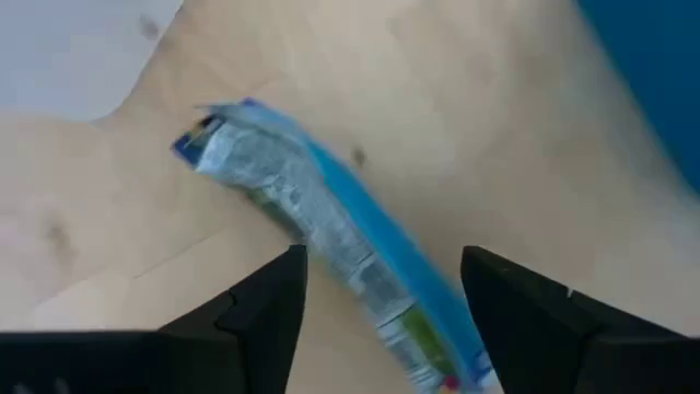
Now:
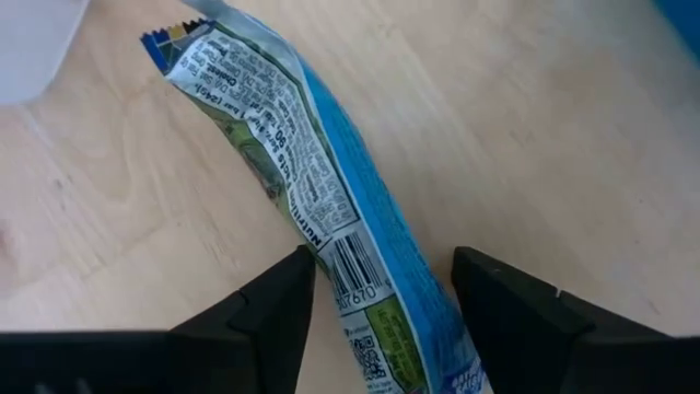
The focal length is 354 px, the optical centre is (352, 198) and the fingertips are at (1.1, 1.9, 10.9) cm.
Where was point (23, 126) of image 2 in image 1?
[91, 140]
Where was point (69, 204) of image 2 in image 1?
[125, 212]
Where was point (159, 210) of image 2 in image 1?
[207, 225]
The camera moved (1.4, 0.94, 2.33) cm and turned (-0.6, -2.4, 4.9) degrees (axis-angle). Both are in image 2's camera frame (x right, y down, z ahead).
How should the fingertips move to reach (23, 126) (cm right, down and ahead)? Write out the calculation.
In image 1: (91, 140)
Lens distortion: small
With the camera's turn undone = (91, 140) rotated by (0.6, 2.4, -4.9) degrees = (109, 159)
Parallax in x = 109 - 23 = 86 px
Pixels from centre = 109 - 352 = -243 px
Depth = (focal length · move right - pixels from centre · move ahead) / parallax = (354 · 1.4 - (-243) · 2.33) / 86 = (495.6 - (-566.19)) / 86 = 1061.79 / 86 = 12.3 cm
Right of the camera ≈ -11.6 cm
Down from the camera ≈ -2.6 cm
Offset = (right, down, depth) - fingertips = (-11.6, -2.6, 12.3) - (1.1, 1.9, 10.9) = (-12.7, -4.5, 1.4) cm
Between the fingers? no
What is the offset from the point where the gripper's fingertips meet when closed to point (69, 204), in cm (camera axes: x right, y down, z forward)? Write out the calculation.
In image 1: (125, 212)
Lens distortion: small
With the camera's turn undone = (125, 212) rotated by (0.6, 2.4, -4.9) degrees = (147, 226)
Parallax in x = 147 - 69 = 78 px
Pixels from centre = 147 - 352 = -205 px
Depth = (focal length · move right - pixels from centre · move ahead) / parallax = (354 · 1.4 - (-205) · 2.33) / 78 = (495.6 - (-477.65)) / 78 = 973.25 / 78 = 12.5 cm
Right of the camera = (x - centre x) · depth / focal length = (69 - 352) · 12.5 / 354 = -10.0 cm
Down from the camera = (y - centre y) · depth / focal length = (204 - 198) · 12.5 / 354 = 0.2 cm
Offset = (right, down, depth) - fingertips = (-10.0, 0.2, 12.5) - (1.1, 1.9, 10.9) = (-11.1, -1.7, 1.6) cm
Between the fingers? no
